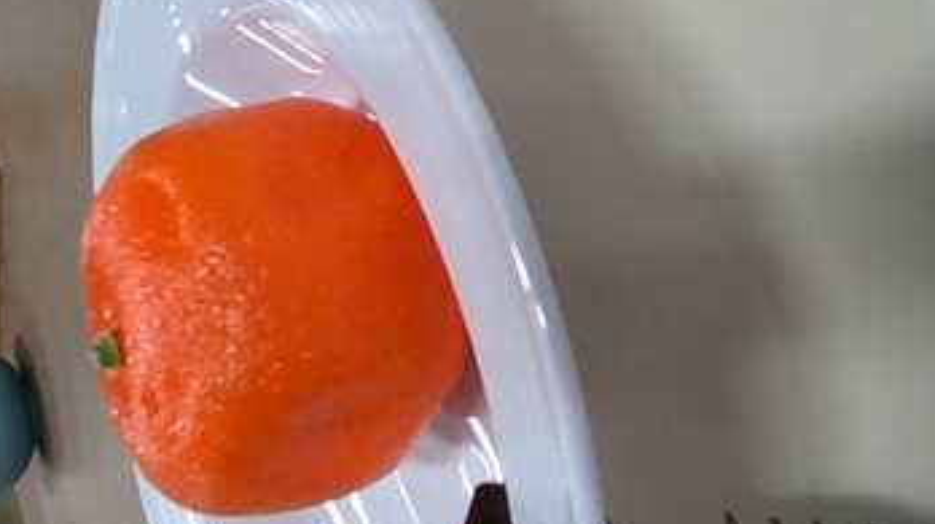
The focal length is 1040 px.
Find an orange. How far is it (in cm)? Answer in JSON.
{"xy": [275, 323], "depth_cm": 15.9}
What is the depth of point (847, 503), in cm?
16.4
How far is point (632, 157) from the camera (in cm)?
19.3
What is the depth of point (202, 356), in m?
0.159
